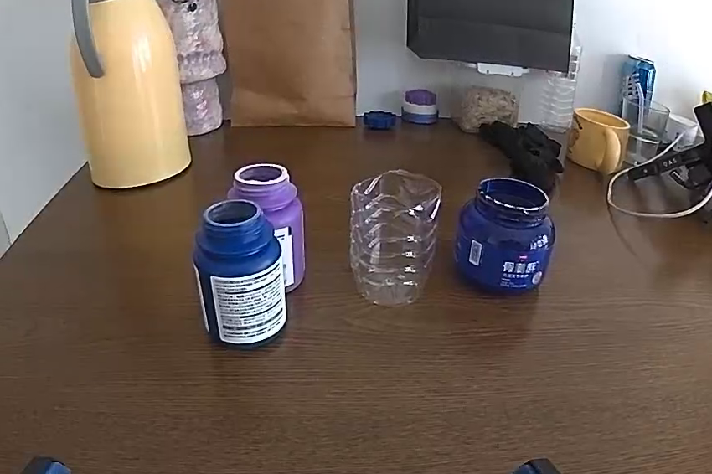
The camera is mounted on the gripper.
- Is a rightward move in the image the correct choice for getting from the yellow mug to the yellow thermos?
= no
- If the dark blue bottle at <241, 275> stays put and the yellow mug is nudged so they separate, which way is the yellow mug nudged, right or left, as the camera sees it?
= right
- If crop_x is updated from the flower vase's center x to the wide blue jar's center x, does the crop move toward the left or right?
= right
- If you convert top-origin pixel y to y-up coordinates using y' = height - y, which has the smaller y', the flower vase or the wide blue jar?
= the wide blue jar
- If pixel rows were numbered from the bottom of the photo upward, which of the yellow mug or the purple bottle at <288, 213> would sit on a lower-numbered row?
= the purple bottle
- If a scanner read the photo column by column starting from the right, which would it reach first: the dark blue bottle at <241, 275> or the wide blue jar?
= the wide blue jar
